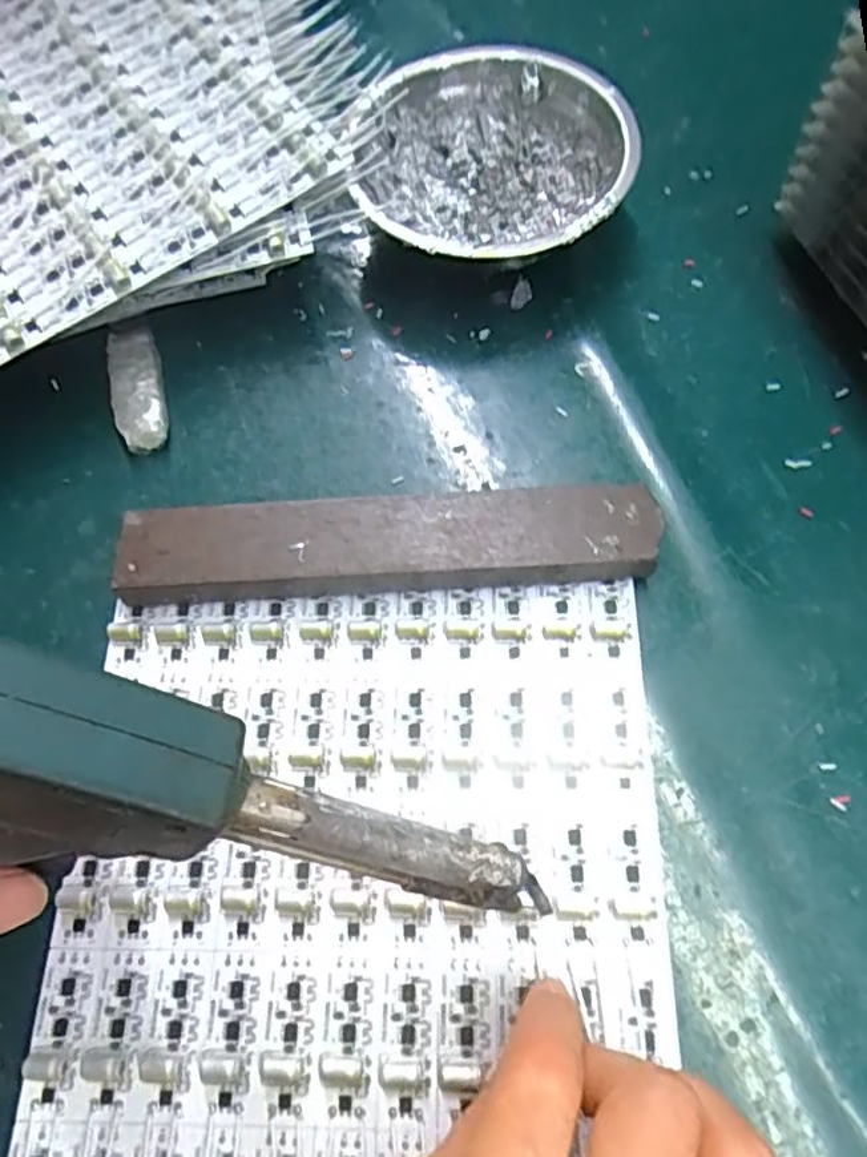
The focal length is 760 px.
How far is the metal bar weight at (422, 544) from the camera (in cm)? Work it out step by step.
Edges: (112, 561), (664, 527)
True size ≈ 20.9 cm
Size in the image = √((664 − 112)² + (561 − 527)²) = 553 px
Depth = focal length × true size / size in the image = 760 × 20.9 / 553 = 28.7 cm
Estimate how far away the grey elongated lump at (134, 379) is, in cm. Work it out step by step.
Edges: (128, 321), (146, 454)
True size ≈ 5.8 cm
Size in the image = √((146 − 128)² + (454 − 321)²) = 134 px
Depth = focal length × true size / size in the image = 760 × 5.8 / 134 = 32.9 cm
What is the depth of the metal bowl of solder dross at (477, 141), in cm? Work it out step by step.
Edges: (361, 156), (642, 156)
True size ≈ 12.4 cm
Size in the image = 642 − 361 = 281 px
Depth = focal length × true size / size in the image = 760 × 12.4 / 281 = 33.5 cm
